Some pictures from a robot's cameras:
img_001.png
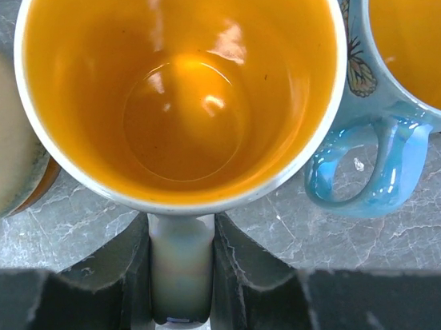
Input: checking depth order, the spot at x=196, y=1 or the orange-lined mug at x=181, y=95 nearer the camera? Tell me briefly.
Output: The spot at x=196, y=1.
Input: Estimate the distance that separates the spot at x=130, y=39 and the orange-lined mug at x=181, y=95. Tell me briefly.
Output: Straight line: 1.3 inches.
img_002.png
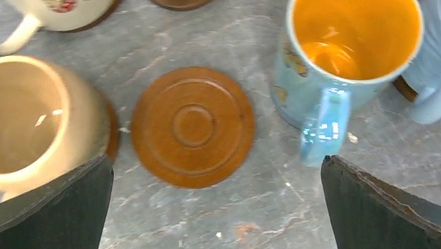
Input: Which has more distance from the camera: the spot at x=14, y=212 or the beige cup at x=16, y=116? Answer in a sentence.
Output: The beige cup at x=16, y=116 is the more distant one.
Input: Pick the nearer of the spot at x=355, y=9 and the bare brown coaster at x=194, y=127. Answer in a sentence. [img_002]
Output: The closer one is the spot at x=355, y=9.
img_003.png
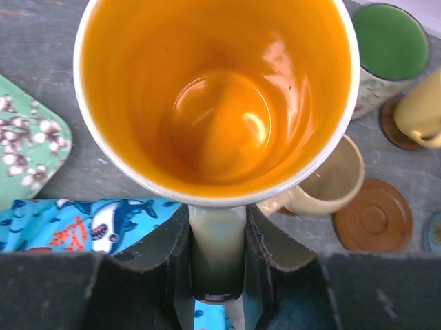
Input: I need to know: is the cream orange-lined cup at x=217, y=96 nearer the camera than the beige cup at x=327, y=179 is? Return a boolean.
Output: True
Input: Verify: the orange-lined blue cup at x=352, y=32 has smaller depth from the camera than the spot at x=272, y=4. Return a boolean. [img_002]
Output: True
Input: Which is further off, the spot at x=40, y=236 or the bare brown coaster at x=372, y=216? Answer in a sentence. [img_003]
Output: The bare brown coaster at x=372, y=216 sits farther back.
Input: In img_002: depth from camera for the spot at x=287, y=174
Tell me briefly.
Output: Maybe 12.8 inches.
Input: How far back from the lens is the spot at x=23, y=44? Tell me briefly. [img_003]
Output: Estimated at 16.4 inches.
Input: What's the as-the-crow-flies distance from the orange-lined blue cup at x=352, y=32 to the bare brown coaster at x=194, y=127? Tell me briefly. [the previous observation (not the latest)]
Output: About 6.2 inches.
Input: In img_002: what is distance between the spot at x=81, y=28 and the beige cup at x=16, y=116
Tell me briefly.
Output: roughly 4.3 inches
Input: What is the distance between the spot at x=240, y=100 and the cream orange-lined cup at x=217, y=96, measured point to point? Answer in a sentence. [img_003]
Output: I'd say 0.5 inches.
